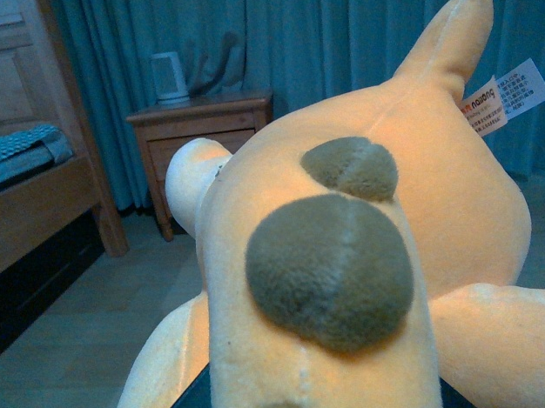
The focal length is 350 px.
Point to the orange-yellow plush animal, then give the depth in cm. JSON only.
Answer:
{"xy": [341, 281], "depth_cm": 5.3}

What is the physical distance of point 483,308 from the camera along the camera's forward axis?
102 mm

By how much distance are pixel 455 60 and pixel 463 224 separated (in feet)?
0.247

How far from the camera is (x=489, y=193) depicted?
0.117m

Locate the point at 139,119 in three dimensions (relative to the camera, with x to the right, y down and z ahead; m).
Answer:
(-0.438, -0.279, 1.139)

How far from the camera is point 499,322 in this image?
0.321 feet

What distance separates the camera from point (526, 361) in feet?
0.292

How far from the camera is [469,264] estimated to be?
0.373ft

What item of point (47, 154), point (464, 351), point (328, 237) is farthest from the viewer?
point (47, 154)

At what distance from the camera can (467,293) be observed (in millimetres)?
108

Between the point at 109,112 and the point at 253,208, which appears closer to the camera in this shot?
the point at 253,208

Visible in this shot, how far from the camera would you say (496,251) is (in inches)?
4.56

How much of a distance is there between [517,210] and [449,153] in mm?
31

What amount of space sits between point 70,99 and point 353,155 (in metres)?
1.266

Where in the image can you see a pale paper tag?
[506, 94]

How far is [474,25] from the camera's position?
148 millimetres

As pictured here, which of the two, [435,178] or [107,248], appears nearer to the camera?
[435,178]

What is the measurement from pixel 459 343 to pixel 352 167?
0.227ft

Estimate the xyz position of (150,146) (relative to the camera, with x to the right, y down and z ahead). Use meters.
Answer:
(-0.417, -0.196, 1.179)
